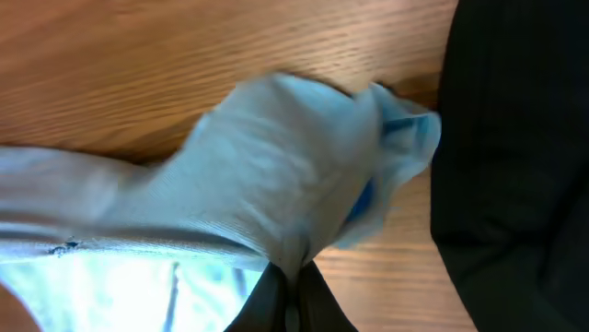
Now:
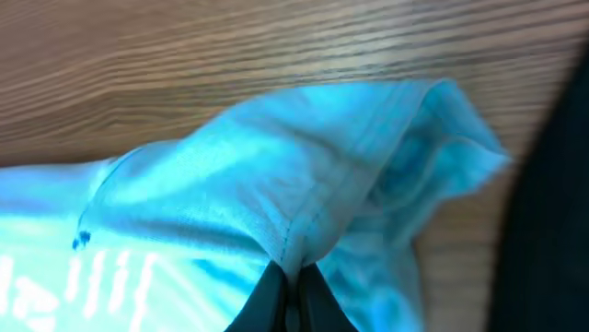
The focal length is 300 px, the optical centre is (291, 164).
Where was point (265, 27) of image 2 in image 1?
out of view
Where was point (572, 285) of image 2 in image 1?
[501, 101]
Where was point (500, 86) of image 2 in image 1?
out of view
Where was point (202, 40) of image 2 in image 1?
out of view
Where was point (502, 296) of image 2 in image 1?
[448, 121]
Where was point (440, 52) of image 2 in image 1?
out of view
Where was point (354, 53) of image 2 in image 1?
out of view
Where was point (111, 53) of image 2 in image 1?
out of view
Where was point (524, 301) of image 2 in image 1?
[465, 121]
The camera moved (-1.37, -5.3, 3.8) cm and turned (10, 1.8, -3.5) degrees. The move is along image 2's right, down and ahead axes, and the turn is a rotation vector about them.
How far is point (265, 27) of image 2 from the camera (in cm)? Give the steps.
In image 1: out of view, so can't triangulate
Depth by eye ~ 15.7 cm
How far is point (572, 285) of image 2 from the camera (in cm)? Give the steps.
In image 1: (501, 101)
Lens distortion: small
With the camera's turn undone = (501, 101) rotated by (-10, -1.8, 3.5) degrees = (486, 167)
Parallax in y = 167 - 285 = -118 px
Pixels from centre = 167 - 164 = 3 px
Depth = (focal length * move down - pixels from centre * move ahead) / parallax = (300 * (-5.3) - 3 * 3.8) / (-118) = (-1590 - 11.4) / (-118) = -1601.4 / (-118) = 13.6 cm
